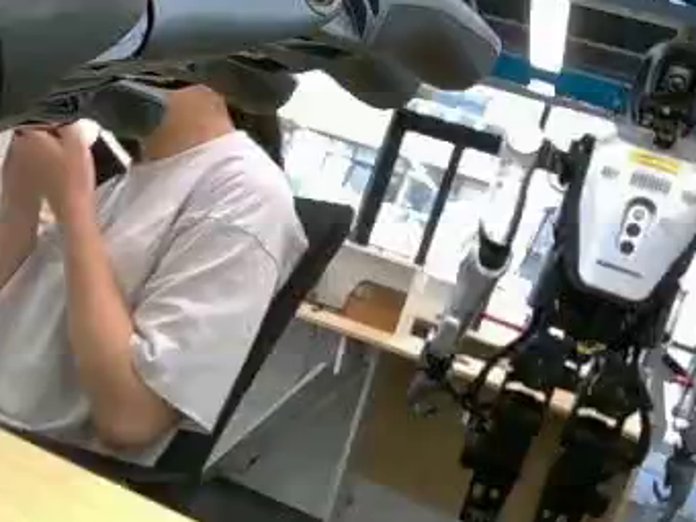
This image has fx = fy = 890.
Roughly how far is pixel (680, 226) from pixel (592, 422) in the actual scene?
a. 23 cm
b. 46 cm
b. 46 cm
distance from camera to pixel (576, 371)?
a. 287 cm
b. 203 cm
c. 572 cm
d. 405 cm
b. 203 cm
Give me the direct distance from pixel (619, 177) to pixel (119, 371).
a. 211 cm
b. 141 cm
b. 141 cm
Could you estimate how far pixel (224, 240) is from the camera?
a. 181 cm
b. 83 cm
b. 83 cm
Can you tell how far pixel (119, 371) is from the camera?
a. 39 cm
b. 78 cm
b. 78 cm
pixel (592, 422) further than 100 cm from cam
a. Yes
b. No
a. Yes
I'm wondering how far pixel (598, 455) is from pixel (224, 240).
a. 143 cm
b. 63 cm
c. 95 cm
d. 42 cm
a. 143 cm
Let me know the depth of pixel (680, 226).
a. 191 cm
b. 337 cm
a. 191 cm
